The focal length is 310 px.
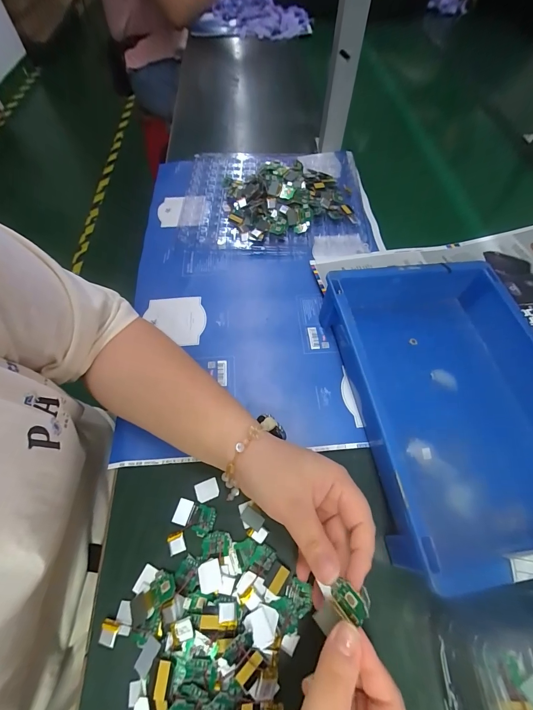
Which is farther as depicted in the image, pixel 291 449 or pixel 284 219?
pixel 284 219

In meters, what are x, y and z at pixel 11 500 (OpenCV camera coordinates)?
(-0.165, 0.095, 0.203)

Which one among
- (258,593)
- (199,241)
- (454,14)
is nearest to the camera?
(258,593)

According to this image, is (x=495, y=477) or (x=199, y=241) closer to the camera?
(x=495, y=477)

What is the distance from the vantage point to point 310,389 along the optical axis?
0.360 m

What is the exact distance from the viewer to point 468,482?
0.296 metres

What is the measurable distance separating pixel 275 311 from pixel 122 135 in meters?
2.576

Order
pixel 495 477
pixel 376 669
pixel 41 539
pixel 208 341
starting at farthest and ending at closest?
pixel 208 341 → pixel 495 477 → pixel 41 539 → pixel 376 669

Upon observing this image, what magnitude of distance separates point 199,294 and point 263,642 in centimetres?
36.9

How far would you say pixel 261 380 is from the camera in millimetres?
365

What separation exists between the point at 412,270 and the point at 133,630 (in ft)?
1.458

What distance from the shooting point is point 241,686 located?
23.1 cm

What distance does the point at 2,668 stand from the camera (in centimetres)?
20.0

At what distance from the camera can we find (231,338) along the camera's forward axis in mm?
398

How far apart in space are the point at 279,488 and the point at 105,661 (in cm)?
19.9

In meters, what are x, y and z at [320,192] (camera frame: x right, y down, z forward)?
(0.089, -0.266, 0.513)

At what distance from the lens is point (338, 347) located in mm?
389

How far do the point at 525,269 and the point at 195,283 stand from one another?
0.514 meters

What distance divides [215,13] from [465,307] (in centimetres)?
142.4

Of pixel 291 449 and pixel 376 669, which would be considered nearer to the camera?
pixel 376 669

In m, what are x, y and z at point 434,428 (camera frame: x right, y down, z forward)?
(0.174, 0.076, 0.324)

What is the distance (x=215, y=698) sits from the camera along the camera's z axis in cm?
22.5

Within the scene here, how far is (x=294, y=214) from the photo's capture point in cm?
47.8
